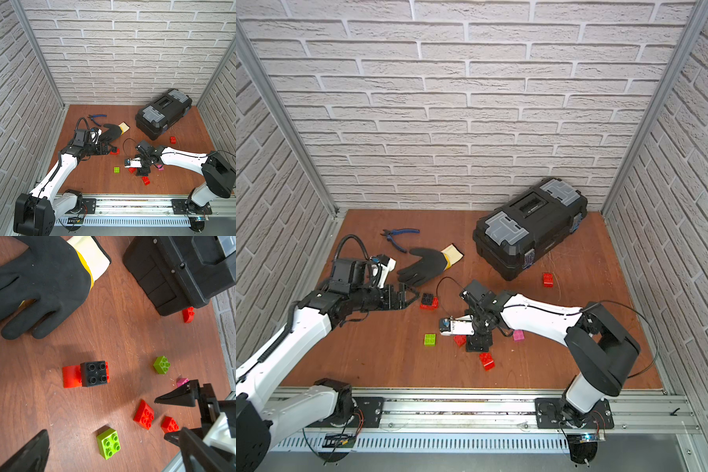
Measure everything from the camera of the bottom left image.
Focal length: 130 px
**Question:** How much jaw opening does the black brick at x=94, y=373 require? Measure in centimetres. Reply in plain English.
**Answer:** The black brick at x=94, y=373 has a width of 3.6 cm.

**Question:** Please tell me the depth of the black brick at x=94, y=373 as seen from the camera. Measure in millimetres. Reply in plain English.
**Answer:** Relative to the camera, the black brick at x=94, y=373 sits at a depth of 184 mm.

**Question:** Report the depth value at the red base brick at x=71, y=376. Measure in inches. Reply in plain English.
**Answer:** The camera sees the red base brick at x=71, y=376 at a depth of 8.0 in.

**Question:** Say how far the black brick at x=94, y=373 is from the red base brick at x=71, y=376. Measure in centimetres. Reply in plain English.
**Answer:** The red base brick at x=71, y=376 lies at a distance from the black brick at x=94, y=373 of about 4.4 cm.

